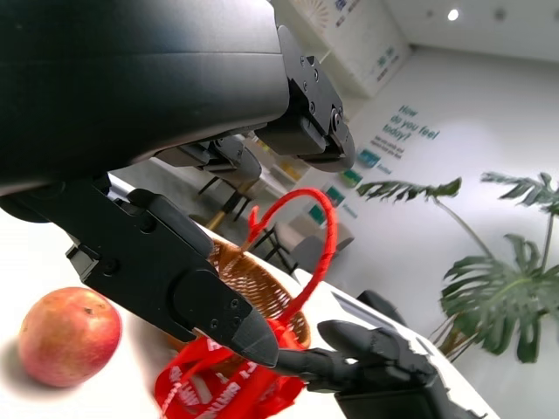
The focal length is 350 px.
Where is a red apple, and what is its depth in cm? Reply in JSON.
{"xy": [71, 335], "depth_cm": 23.5}
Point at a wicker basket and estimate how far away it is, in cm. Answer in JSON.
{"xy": [253, 280], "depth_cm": 47.5}
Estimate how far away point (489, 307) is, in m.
1.294
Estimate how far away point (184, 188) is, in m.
3.434
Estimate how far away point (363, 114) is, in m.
4.148
